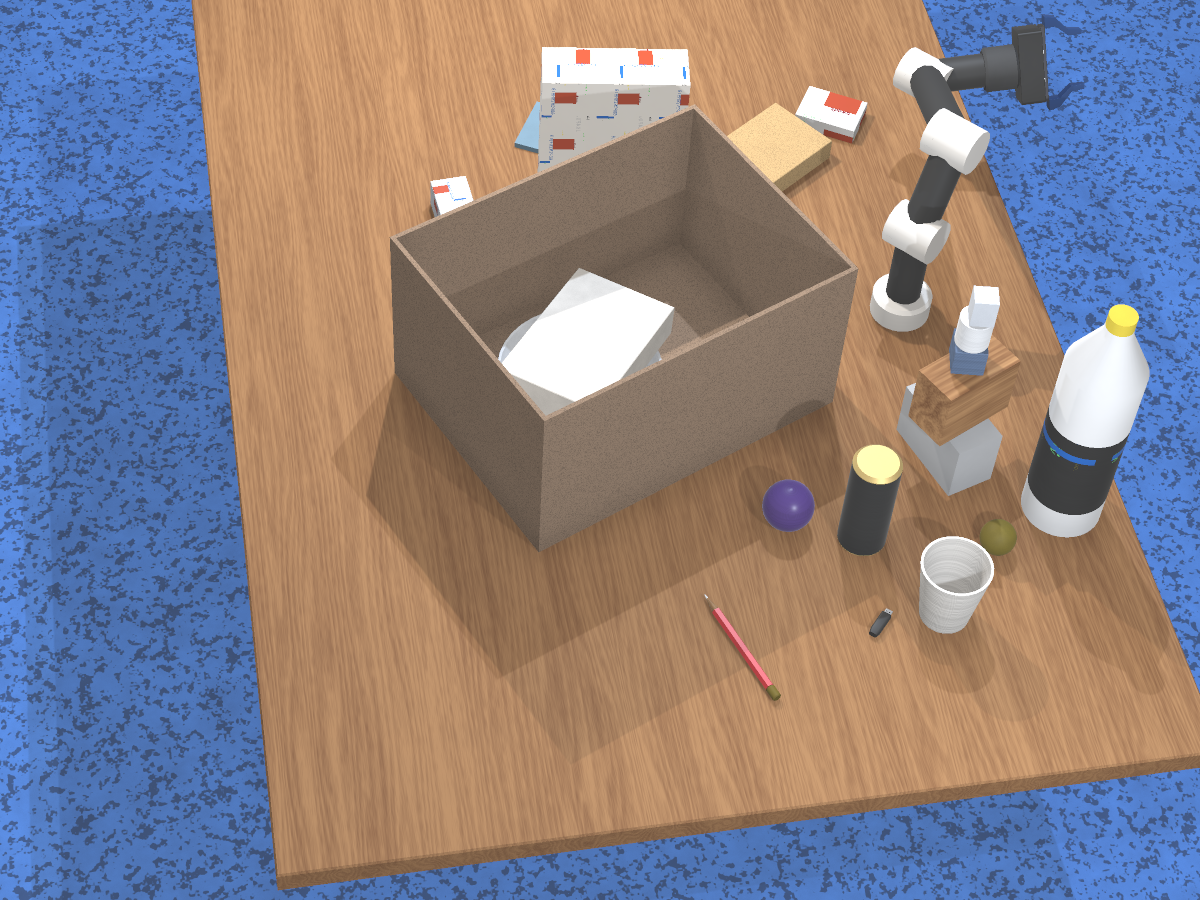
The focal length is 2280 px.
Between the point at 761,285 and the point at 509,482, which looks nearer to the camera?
the point at 509,482

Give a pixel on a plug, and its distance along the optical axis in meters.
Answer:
(880, 623), 2.396 meters

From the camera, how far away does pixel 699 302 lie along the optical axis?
268.1 centimetres

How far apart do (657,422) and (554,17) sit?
0.809 m

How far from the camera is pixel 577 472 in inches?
93.62

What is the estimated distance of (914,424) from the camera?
253.2 centimetres

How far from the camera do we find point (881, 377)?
2.624 meters

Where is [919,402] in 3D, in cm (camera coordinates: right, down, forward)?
(34.5, -5.1, 246.0)

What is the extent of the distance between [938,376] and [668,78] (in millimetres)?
491

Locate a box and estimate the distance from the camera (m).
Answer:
(587, 341), 2.518 m

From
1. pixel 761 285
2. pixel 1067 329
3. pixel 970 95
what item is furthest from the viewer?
pixel 970 95

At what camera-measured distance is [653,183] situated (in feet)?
8.616

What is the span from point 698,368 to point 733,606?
0.256m

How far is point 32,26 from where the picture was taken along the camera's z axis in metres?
4.051

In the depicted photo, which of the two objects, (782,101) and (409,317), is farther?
(782,101)

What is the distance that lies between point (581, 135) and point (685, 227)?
0.543ft

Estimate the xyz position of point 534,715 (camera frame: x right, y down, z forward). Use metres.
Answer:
(-0.067, 0.270, 2.315)

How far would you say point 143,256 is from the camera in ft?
12.180

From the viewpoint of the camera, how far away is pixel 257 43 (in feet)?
9.631
